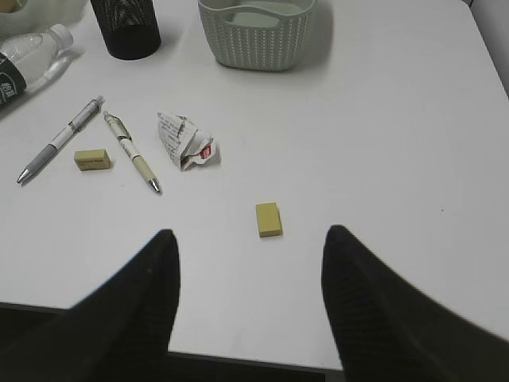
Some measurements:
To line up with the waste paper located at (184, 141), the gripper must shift left.
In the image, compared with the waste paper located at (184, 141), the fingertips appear lower.
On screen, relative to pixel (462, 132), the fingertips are lower.
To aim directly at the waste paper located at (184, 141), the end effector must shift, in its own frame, down.
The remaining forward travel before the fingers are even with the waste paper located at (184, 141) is 30.1 cm.
